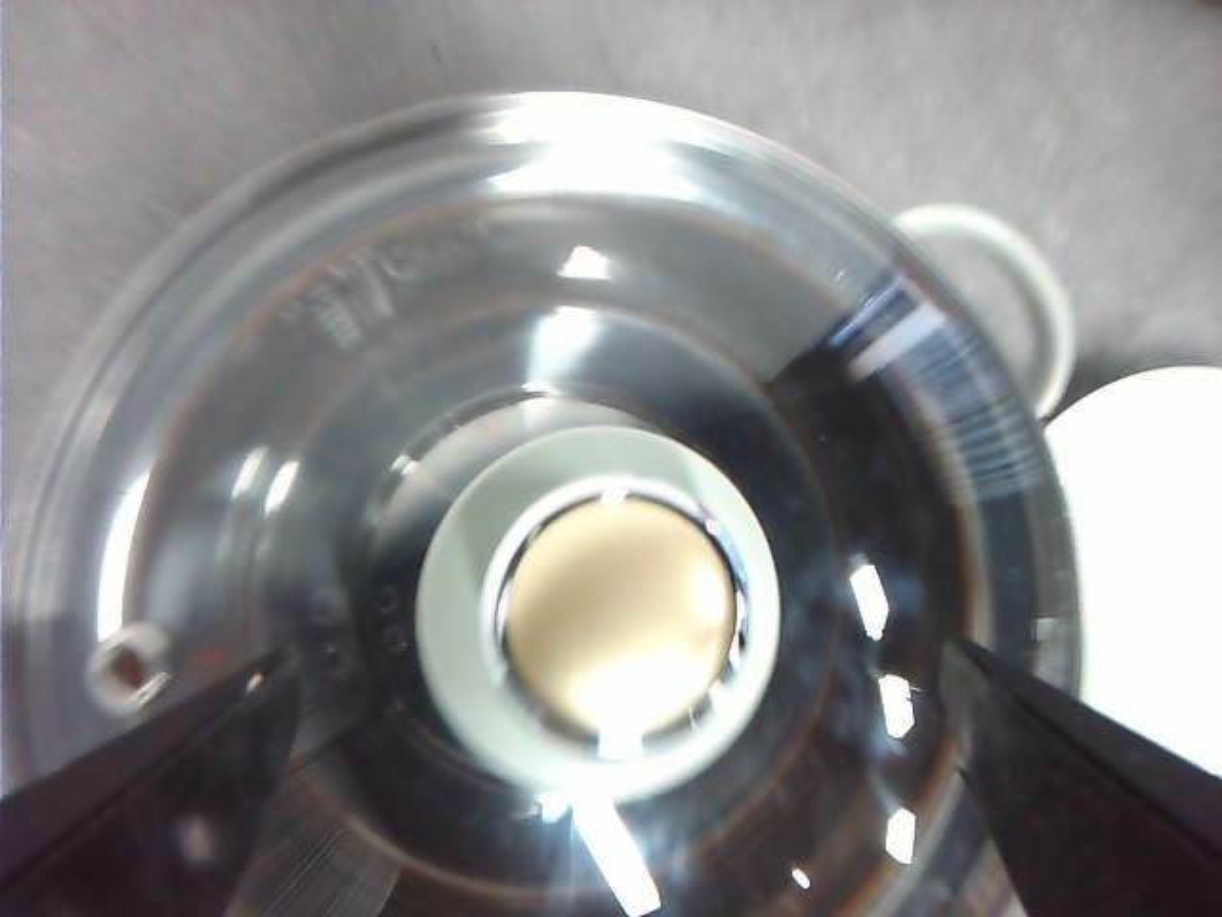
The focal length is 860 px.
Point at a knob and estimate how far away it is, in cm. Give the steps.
Pixel: (615, 608)
Edges: (533, 696), (707, 538)
Span in pixels = √((707 - 533)² + (696 - 538)²) = 235 px
Actual span ≈ 3.9 cm
Depth = focal length · actual span / span in pixels = 860 · 3.9 / 235 = 14.3 cm
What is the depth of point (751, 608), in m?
0.163
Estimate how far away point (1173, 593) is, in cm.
36.9
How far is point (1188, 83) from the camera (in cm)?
40.2
